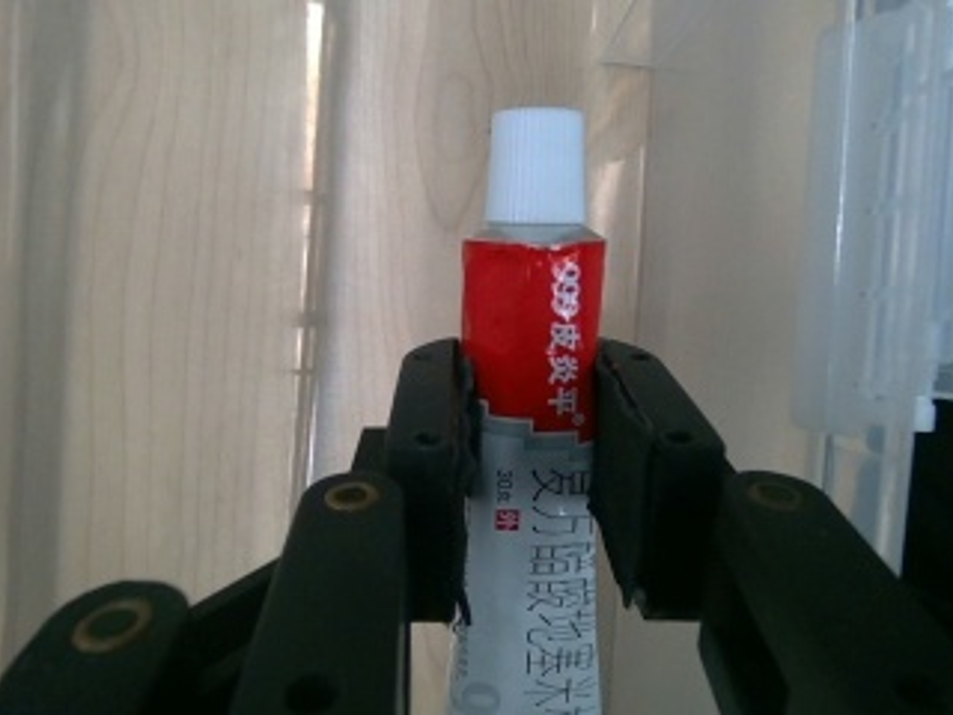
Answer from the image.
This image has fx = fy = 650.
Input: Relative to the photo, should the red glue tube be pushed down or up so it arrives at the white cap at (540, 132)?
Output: Up
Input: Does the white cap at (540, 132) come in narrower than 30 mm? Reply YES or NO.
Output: YES
